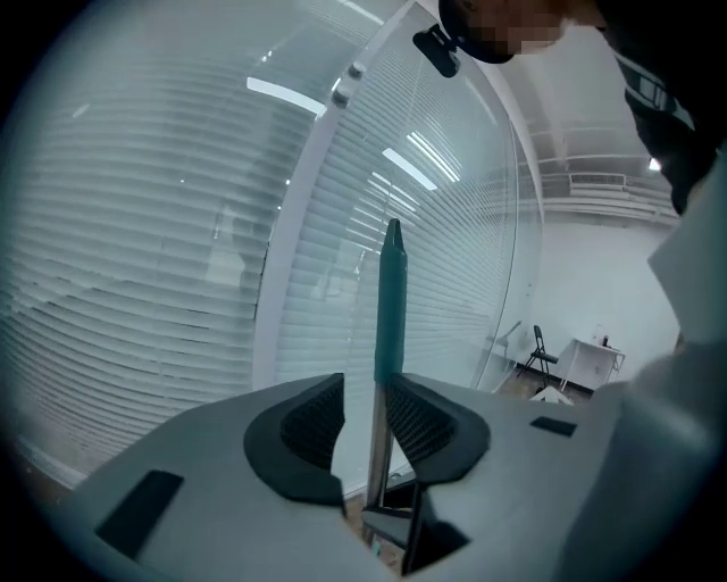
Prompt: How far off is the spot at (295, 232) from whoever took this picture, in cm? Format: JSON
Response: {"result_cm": 22.2}

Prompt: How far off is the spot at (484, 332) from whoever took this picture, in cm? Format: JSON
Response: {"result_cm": 74.1}

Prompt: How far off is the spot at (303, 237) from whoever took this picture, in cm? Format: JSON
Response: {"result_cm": 24.1}

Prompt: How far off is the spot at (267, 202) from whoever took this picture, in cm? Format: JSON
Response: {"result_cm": 20.4}

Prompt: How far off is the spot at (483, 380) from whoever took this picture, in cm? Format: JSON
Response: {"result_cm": 92.1}

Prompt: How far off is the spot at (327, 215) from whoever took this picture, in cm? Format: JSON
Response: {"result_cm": 25.5}

